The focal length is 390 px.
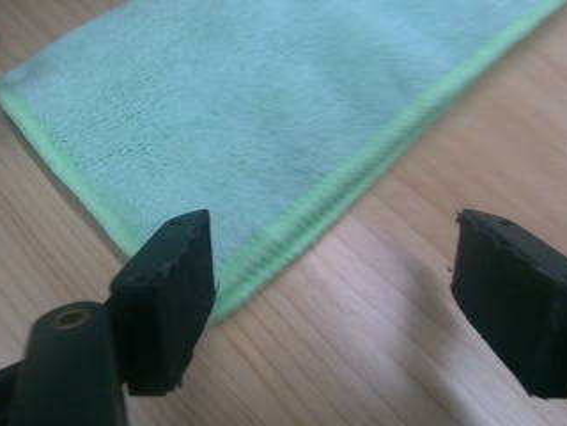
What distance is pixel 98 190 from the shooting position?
0.134 meters

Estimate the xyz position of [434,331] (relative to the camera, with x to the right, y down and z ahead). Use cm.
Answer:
(4.4, 3.4, 11.0)

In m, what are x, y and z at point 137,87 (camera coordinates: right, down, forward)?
(-0.056, -0.048, 0.150)

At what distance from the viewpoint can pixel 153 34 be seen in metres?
0.161

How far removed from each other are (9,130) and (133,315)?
0.124 metres

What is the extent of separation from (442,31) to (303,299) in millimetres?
129

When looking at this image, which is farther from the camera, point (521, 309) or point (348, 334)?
point (348, 334)

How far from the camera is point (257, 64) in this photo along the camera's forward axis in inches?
6.11

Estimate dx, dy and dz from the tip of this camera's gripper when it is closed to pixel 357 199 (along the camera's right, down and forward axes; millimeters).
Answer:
(11, -13, 18)

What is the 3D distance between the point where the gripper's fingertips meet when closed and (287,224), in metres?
0.020

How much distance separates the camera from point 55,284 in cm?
12.2

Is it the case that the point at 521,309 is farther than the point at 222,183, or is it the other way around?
the point at 222,183

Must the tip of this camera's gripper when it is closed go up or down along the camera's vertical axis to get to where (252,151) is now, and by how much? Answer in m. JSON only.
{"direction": "up", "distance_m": 0.030}

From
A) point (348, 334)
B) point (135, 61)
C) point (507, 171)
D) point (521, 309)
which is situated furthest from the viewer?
point (135, 61)

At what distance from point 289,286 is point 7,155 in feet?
0.375

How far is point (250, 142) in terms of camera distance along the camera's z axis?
0.460 feet

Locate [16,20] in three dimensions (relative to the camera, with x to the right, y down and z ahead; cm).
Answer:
(-11.9, -8.6, 17.6)

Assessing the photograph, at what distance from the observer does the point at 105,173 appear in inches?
5.39

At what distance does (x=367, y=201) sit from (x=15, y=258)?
11.6cm

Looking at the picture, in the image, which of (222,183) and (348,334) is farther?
(222,183)

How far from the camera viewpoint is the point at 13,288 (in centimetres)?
12.2

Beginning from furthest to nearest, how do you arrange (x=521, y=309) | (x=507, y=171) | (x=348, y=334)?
(x=507, y=171) → (x=348, y=334) → (x=521, y=309)

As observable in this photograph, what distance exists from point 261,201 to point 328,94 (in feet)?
0.171

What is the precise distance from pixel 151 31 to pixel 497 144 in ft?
0.473

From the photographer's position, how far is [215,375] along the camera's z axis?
0.355 ft

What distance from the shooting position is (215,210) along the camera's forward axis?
129 millimetres

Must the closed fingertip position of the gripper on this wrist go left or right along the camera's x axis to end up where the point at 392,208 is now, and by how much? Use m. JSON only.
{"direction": "right", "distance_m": 0.023}
